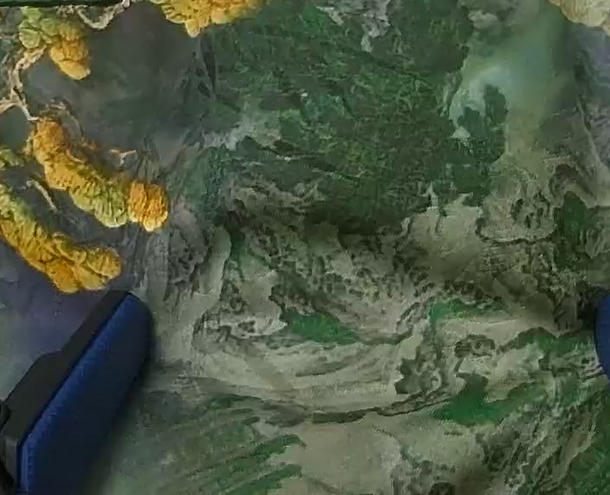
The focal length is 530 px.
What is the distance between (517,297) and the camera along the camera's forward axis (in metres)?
0.109

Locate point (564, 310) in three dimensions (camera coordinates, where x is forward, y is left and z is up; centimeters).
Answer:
(10.7, -5.6, -1.6)

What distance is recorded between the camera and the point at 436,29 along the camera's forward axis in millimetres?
118

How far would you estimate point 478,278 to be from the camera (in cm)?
11.1

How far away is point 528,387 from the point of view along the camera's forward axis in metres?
0.100

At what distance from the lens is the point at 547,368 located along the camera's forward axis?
102 mm

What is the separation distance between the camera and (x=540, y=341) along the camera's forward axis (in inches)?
4.14

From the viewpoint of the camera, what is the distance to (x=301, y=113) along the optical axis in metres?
0.122

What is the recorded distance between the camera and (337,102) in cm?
12.1

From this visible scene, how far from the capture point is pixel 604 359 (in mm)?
99
